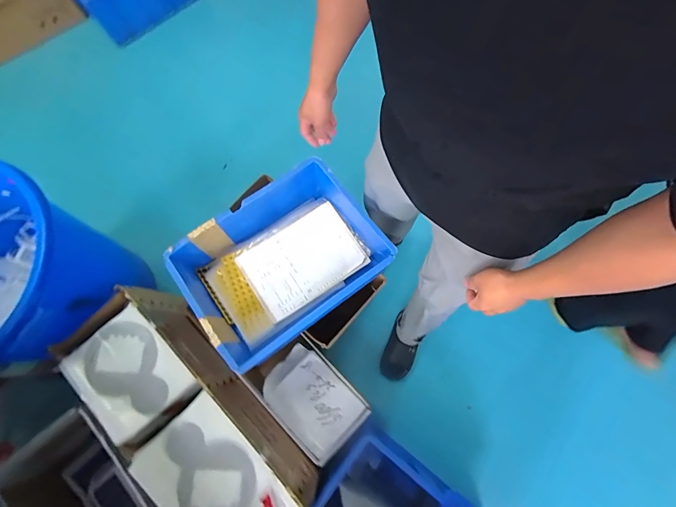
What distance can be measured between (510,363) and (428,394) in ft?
1.171

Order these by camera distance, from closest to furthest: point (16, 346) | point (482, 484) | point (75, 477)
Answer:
point (16, 346), point (75, 477), point (482, 484)

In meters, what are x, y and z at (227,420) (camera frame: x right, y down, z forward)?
(-0.261, 0.396, 0.792)

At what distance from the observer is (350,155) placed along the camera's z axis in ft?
2.974

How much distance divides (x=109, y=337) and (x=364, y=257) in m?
0.686

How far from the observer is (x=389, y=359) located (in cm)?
120.7

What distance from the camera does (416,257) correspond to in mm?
1300

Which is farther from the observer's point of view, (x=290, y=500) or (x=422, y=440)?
(x=422, y=440)

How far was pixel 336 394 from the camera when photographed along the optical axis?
100.5 cm

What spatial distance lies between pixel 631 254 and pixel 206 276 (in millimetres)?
909

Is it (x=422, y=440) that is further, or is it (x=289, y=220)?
(x=422, y=440)

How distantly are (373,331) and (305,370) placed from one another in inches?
13.72

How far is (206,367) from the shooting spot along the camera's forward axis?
106.6cm

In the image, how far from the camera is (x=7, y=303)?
1.100m

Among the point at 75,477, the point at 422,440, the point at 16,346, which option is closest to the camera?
the point at 16,346

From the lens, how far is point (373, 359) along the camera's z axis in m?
1.282

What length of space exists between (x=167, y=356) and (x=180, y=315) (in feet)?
0.874

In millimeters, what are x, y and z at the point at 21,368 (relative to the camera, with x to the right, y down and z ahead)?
(-737, 269, 779)

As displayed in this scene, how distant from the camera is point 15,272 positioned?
1106 millimetres

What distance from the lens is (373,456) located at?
1.061m

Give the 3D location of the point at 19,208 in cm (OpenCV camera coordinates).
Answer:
(-96.6, -13.7, 101.4)

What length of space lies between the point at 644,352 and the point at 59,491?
1789mm

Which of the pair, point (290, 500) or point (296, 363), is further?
point (296, 363)
